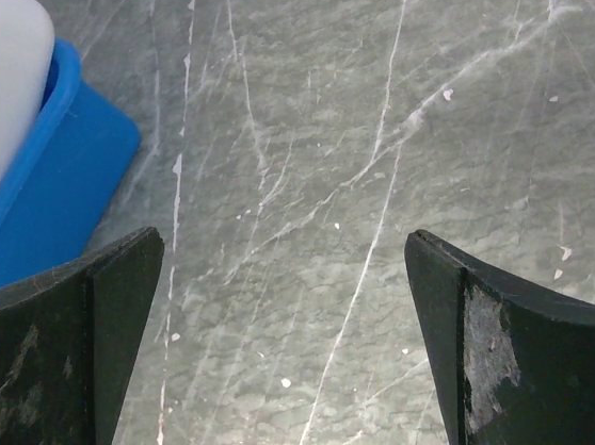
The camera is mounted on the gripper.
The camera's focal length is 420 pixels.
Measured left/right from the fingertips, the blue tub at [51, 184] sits 0.210 m to the left.
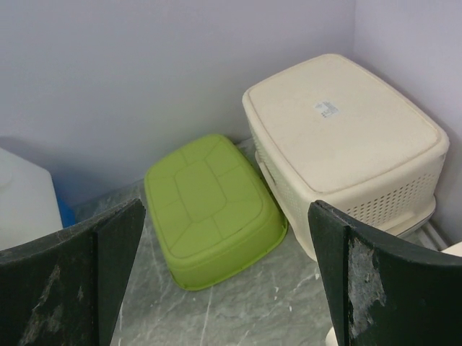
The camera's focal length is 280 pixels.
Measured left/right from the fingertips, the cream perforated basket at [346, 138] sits 0.177 m to the right.
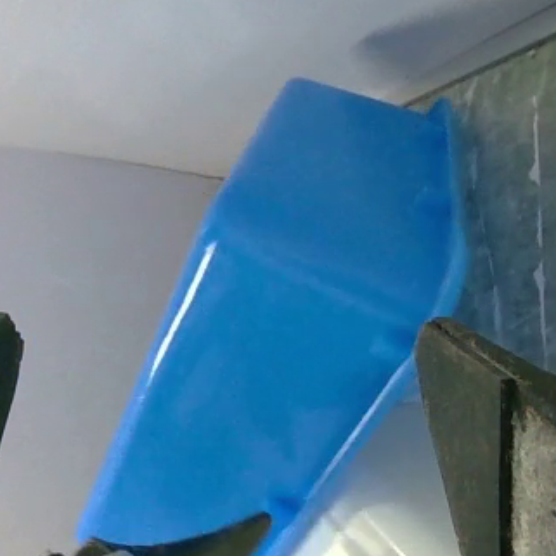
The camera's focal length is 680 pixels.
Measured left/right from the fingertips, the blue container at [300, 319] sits 0.033 m to the right.
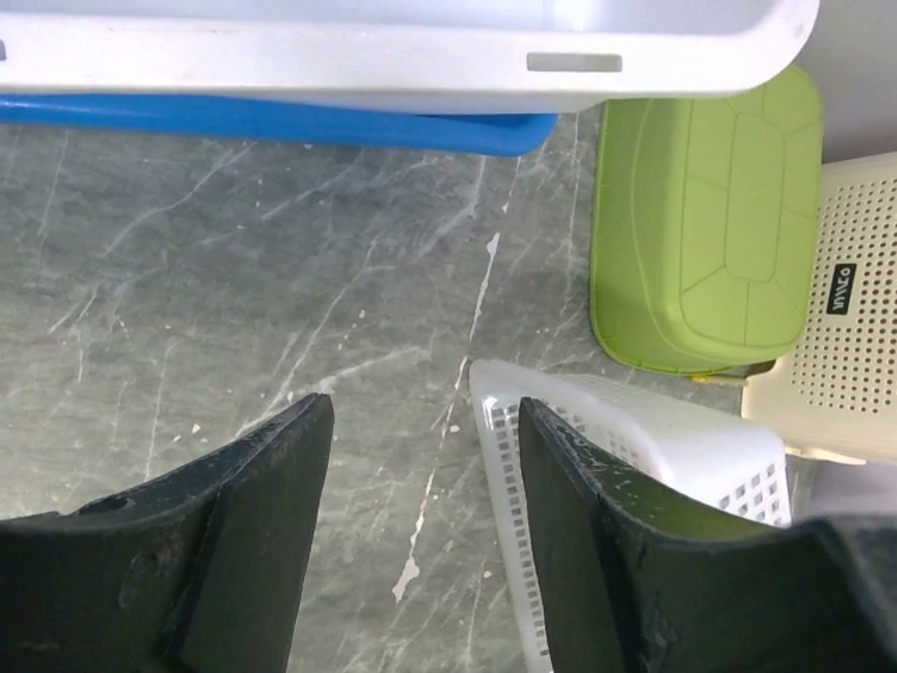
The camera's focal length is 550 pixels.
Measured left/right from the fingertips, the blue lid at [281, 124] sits 0.088 m to the left.
